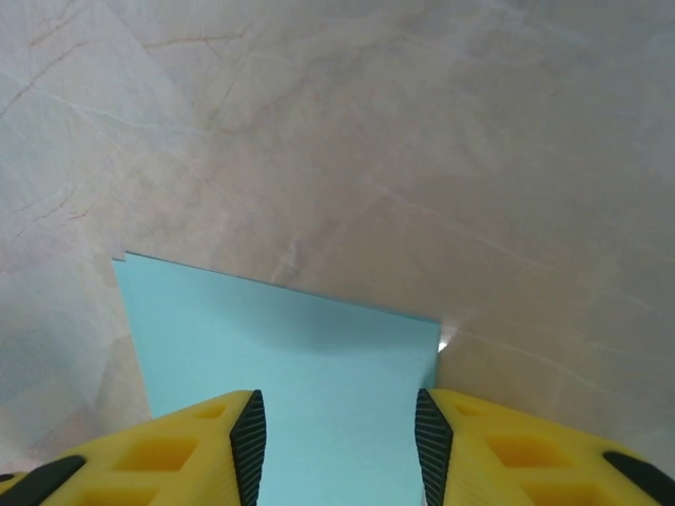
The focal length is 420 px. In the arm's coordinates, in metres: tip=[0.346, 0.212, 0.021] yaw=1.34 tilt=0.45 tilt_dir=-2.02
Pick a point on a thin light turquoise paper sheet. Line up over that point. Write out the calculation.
Thin light turquoise paper sheet: at (339, 369)
Going straight down, the gripper lands at: (357, 383)
Gap right in the picture ≈ -0.005 m
Gap up in the picture ≈ 0.003 m
Picture right, in the arm's axes = (cos(yaw), sin(yaw)) = (cos(1.34), sin(1.34)) = (0.229, 0.973)
Picture up, in the arm's axes = (-sin(yaw), cos(yaw)) = (-0.973, 0.229)
Move = gap right · picture right + gap up · picture up = -0.005 · (0.229, 0.973) + 0.003 · (-0.973, 0.229) = (-0.004, -0.004) m
Target = tip + move = (0.346, 0.212) + (-0.004, -0.004) = (0.342, 0.208) m
Distance to move = √((-0.004)² + (-0.004)²) = 0.006 m
Lined up to begin with (within 0.02 m)? 0.006 < 0.02, so yes
